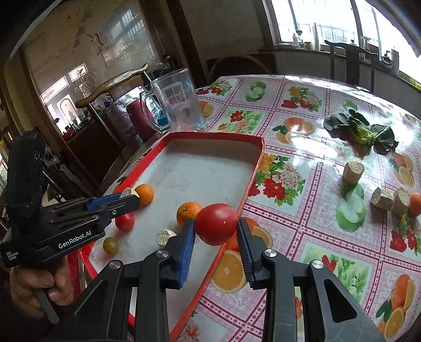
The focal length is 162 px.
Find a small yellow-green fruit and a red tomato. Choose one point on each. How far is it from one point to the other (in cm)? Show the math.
Small yellow-green fruit: at (111, 245), depth ≈ 18.1 cm
Red tomato: at (216, 224), depth ≈ 10.8 cm
Offset in the image plane ≈ 15.9 cm
Depth offset = 18.1 − 10.8 = 7.3 cm
Straight-line distance = √(offset in the image plane² + depth offset²) = √(15.9² + 7.3²) = 17.5 cm
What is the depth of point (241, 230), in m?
0.10
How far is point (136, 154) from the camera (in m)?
0.38
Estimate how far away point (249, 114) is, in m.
0.34
